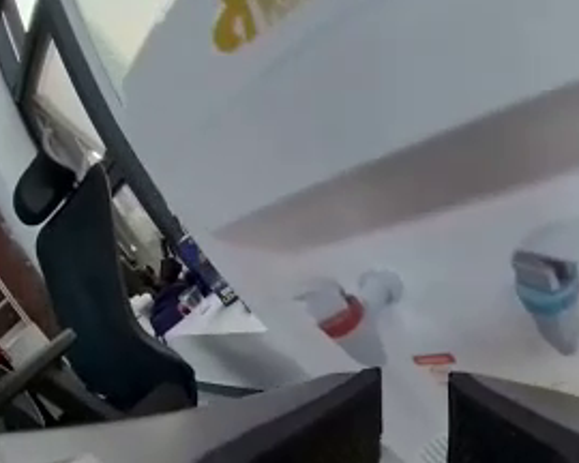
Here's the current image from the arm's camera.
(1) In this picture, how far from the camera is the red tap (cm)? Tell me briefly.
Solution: Roughly 17 centimeters from the viewpoint.
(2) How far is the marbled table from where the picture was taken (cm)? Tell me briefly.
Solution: No marbled table in view, so I can't say.
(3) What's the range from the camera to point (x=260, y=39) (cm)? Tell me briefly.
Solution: It's about 11 centimeters away.
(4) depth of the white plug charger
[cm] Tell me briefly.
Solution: There isn't a white plug charger in this view.
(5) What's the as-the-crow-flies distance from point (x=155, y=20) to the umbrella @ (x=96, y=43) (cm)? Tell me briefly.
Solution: I can't see the umbrella here.
